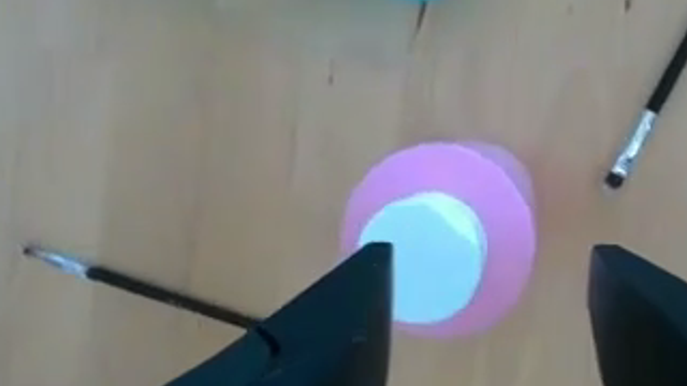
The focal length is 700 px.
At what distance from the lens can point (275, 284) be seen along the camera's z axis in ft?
1.09

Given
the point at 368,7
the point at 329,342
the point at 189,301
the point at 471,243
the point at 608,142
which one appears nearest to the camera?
the point at 329,342

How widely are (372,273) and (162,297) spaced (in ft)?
0.89

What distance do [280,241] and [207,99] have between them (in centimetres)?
7.5

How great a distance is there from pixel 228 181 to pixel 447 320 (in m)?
0.20

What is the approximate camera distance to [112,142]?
1.144ft

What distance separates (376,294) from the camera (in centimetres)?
8.8

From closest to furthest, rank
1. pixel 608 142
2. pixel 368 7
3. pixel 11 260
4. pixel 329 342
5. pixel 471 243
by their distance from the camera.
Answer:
pixel 329 342
pixel 471 243
pixel 608 142
pixel 368 7
pixel 11 260

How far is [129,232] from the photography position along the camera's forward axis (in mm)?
350

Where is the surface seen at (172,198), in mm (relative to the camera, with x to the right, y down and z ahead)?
(-80, 2, 343)

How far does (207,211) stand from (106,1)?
11.3 cm

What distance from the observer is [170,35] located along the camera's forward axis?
0.34 m

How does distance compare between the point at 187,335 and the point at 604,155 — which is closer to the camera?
the point at 604,155

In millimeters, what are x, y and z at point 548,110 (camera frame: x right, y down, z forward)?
(89, -36, 293)

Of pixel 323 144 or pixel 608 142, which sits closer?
pixel 608 142

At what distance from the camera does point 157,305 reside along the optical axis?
0.35 metres

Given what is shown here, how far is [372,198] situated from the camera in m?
0.17

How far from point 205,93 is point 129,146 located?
4.6cm

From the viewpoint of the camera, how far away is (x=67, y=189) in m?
0.36

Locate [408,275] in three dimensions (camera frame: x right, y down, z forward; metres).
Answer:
(0.014, 0.017, 0.148)

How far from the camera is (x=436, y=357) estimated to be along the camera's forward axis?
31.5cm

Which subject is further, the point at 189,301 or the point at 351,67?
the point at 189,301

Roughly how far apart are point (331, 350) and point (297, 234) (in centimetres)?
25.7
